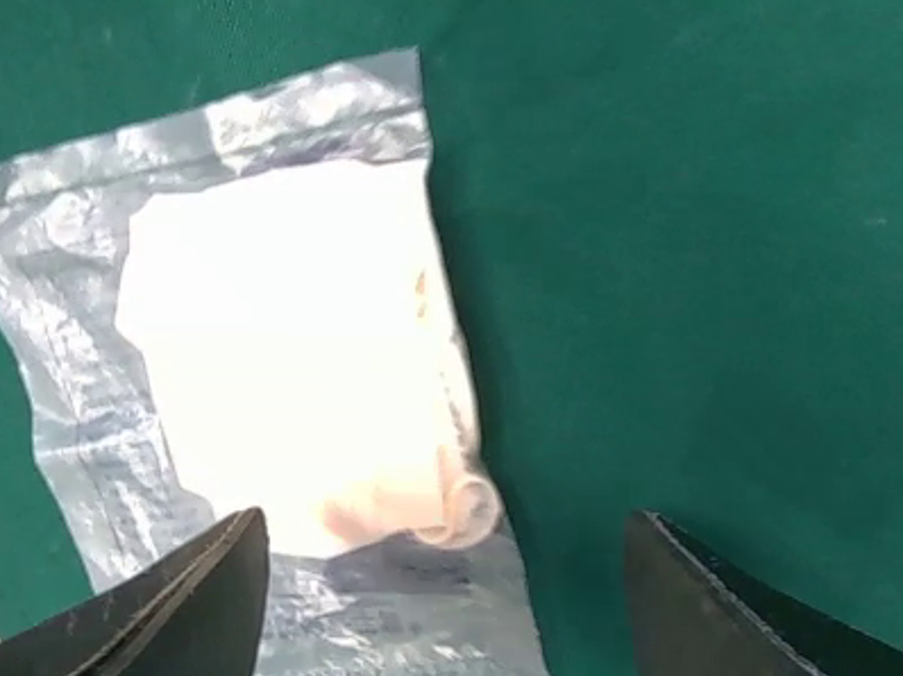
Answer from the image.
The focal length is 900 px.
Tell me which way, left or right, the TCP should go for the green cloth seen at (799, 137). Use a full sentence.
In the photo, the green cloth seen at (799, 137) is found to the right of the gripper.

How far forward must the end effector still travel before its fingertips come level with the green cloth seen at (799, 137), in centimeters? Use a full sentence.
Measured along the approach axis, the fingertips are short of the green cloth seen at (799, 137) by 3.2 centimeters.

